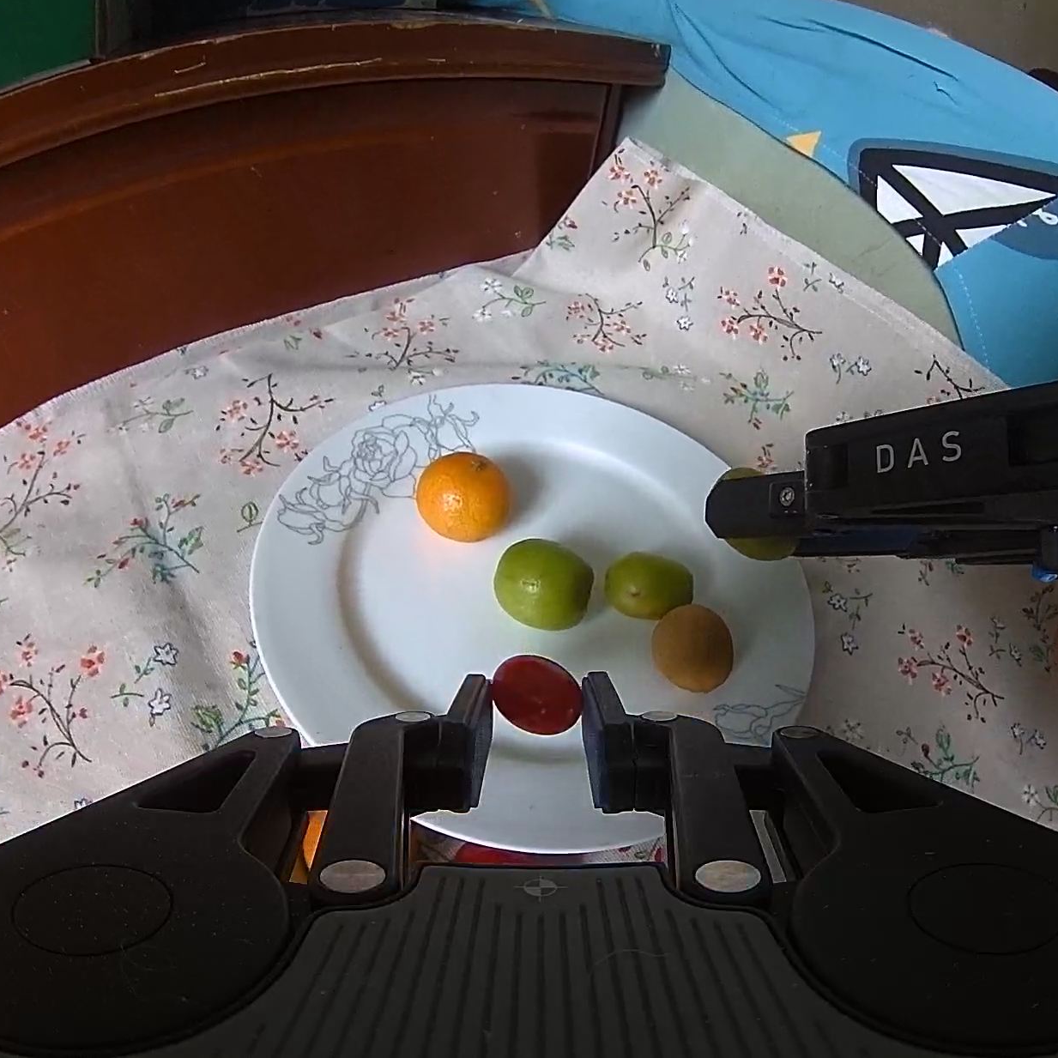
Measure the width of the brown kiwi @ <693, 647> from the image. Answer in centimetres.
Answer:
2.7 centimetres.
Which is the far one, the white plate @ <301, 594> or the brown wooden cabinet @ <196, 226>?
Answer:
The brown wooden cabinet.
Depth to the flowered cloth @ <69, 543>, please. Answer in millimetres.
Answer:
205 millimetres.
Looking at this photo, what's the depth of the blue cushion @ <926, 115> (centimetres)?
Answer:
20.4 centimetres.
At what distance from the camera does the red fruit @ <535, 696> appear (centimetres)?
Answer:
14.0 centimetres.
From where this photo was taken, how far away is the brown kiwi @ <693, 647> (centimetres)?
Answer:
19.5 centimetres.
